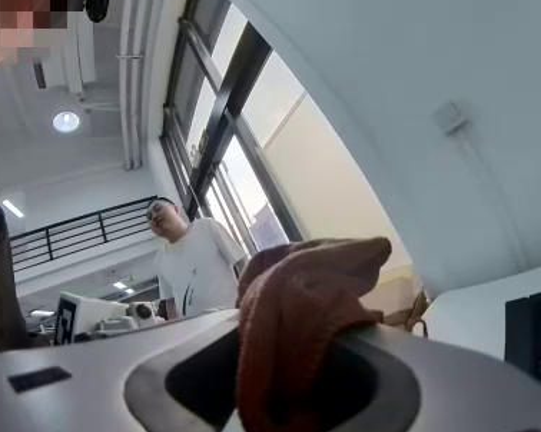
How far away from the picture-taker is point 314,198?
1.46 meters

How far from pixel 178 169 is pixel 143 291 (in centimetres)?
258.2

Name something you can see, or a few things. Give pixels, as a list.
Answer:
- cloth (296, 298)

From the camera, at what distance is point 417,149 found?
617 millimetres

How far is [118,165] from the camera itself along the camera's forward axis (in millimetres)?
3962

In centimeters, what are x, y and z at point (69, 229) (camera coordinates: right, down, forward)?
(-369.6, 29.4, 313.8)

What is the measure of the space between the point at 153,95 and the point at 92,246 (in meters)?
2.96

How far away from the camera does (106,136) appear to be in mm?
3740

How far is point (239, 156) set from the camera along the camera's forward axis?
6.554ft

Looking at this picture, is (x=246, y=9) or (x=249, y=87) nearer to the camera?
(x=246, y=9)

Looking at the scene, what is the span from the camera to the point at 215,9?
5.965 ft

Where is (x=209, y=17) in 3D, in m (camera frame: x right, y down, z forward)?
(-0.730, -2.356, 1.953)

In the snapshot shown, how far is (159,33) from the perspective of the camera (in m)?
2.26

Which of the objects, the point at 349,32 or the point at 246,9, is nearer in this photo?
the point at 349,32

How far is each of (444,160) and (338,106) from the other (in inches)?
17.36

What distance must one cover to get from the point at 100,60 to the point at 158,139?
1851mm

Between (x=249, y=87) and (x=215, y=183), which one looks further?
(x=215, y=183)

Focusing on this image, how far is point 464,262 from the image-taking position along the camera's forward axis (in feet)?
1.89
